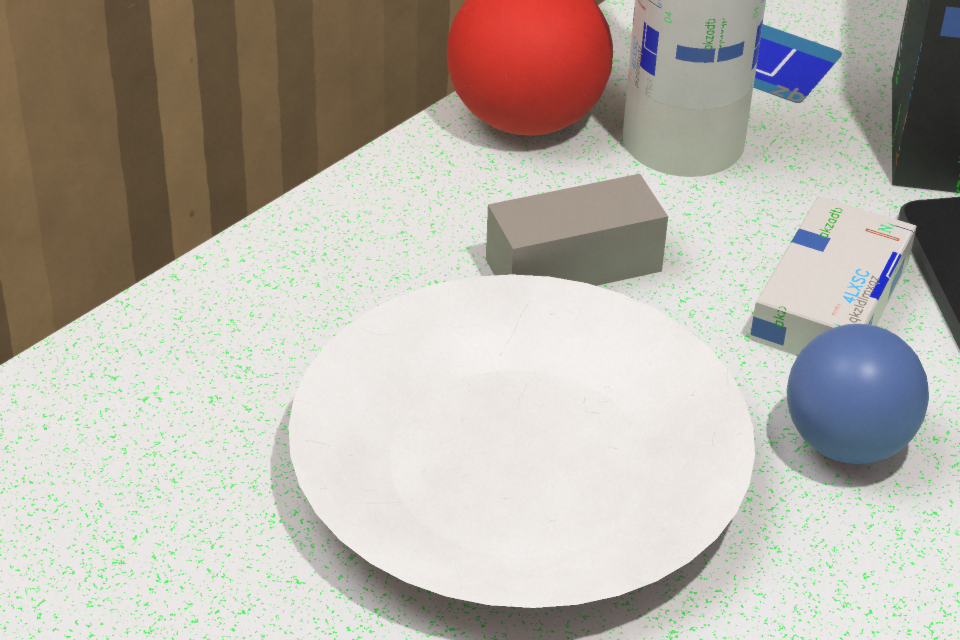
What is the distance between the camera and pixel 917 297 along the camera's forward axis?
903mm

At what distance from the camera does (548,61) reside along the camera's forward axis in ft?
3.065

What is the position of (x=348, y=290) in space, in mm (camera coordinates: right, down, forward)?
(-59, -13, 896)

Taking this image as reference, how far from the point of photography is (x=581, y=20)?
0.943 metres

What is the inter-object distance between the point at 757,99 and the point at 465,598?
377 millimetres

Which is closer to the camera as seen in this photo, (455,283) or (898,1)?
(455,283)

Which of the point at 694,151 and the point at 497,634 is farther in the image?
the point at 694,151

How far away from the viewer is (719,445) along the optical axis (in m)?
0.807

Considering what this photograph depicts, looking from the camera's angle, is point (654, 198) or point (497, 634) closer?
point (497, 634)

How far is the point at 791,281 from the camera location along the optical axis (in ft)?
2.867

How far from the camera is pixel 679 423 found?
825mm

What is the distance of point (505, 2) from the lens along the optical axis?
94.2cm

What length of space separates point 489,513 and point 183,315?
17.8 centimetres

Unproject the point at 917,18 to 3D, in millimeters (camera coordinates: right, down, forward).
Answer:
(205, -141, 940)

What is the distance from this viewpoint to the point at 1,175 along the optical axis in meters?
1.313

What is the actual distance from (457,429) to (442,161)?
185 millimetres

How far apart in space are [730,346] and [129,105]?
2.057 ft
